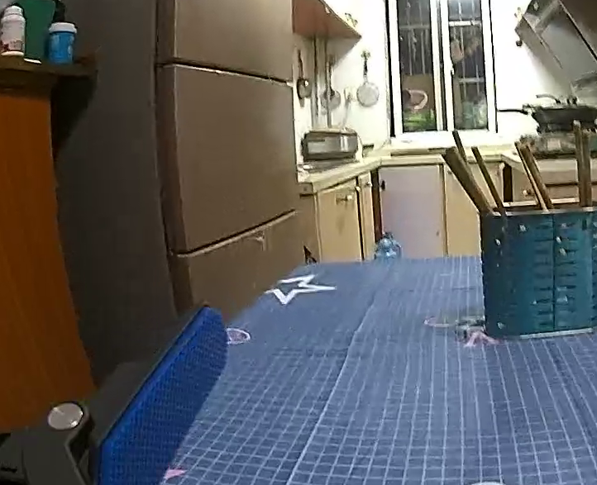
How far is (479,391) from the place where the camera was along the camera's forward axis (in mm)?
415

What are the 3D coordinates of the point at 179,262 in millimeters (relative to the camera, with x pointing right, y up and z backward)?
(-225, -41, -944)

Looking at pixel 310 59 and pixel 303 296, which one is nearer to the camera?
pixel 303 296

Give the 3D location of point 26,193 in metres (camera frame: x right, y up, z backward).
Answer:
(-0.511, 0.066, -0.841)

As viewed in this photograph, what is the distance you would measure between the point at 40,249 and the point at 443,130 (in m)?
3.17

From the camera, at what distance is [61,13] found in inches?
34.99

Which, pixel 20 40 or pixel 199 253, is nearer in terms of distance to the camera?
pixel 20 40

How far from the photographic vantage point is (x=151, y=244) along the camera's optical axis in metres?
0.96

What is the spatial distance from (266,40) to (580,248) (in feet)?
3.15

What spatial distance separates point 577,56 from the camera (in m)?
2.20

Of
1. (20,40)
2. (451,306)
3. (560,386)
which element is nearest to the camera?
(560,386)

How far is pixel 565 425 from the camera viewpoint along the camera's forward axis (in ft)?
1.09

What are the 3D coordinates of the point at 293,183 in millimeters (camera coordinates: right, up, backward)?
(-15, 159, -1372)

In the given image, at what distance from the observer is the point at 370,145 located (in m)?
3.57

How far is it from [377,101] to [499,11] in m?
1.12

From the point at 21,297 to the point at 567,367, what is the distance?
2.815 feet

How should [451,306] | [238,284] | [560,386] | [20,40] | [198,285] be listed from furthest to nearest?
[238,284], [198,285], [20,40], [451,306], [560,386]

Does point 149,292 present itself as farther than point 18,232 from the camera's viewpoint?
Yes

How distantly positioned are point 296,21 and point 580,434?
2.93 m

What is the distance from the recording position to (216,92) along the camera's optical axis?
1.00 m

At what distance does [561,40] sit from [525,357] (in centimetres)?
245.6

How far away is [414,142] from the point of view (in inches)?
136.93

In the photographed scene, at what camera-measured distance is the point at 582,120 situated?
1985mm
